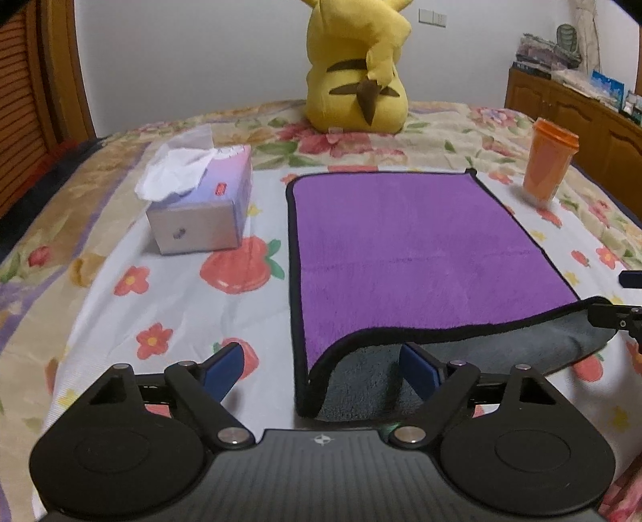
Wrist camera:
The yellow Pikachu plush located at (357, 68) nearer to the lens than the grey strip located at (496, 353)? Yes or no?
Answer:
no
The purple towel located at (409, 249) nearer to the lens than the spot at (454, 412)? Yes or no?
Answer:
no
The spot at (228, 206) nearer to the lens than the spot at (259, 365)? Yes or no?
Answer:
no
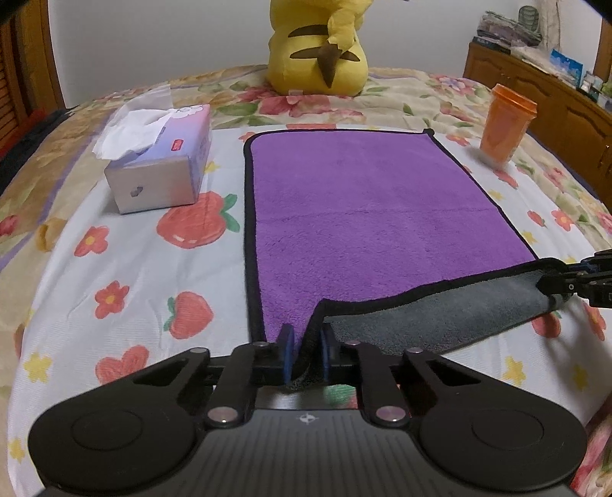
The tissue box located at (160, 172) nearer to the lens than the yellow plush toy located at (321, 50)? Yes or no?
Answer:
yes
The spot at (412, 169) nearer to the lens than the purple towel located at (363, 206)? Yes or no?
Answer:
no
The spot at (516, 127) nearer to the lens than the spot at (339, 241)? Yes or no?
Answer:
no
